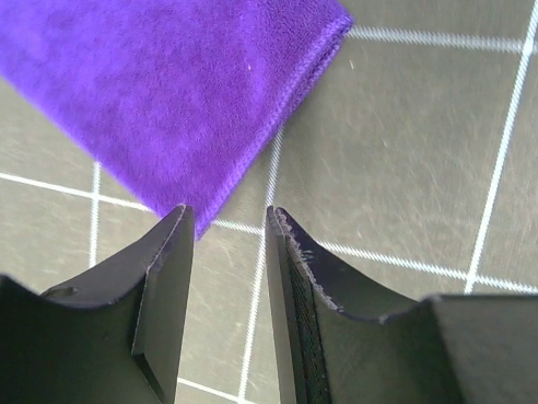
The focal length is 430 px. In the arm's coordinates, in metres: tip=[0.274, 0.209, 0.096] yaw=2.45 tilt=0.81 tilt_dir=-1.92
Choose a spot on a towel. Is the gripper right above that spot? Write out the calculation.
Towel: at (158, 27)
Spot straight below the gripper: (281, 182)
Error right in the picture ≈ -0.066 m
Error up in the picture ≈ 0.081 m
Picture right, in the arm's axes = (cos(yaw), sin(yaw)) = (cos(2.45), sin(2.45)) = (-0.770, 0.638)
Picture up, in the arm's axes = (-sin(yaw), cos(yaw)) = (-0.638, -0.770)
Move = error right × picture right + error up × picture up = -0.066 × (-0.770, 0.638) + 0.081 × (-0.638, -0.770) = (-0.001, -0.104) m
New position = tip + move = (0.274, 0.209) + (-0.001, -0.104) = (0.273, 0.105) m
Distance to move = √((-0.001)² + (-0.104)²) = 0.104 m
Lined up (within 0.02 m)? 0.104 ≥ 0.02, so no
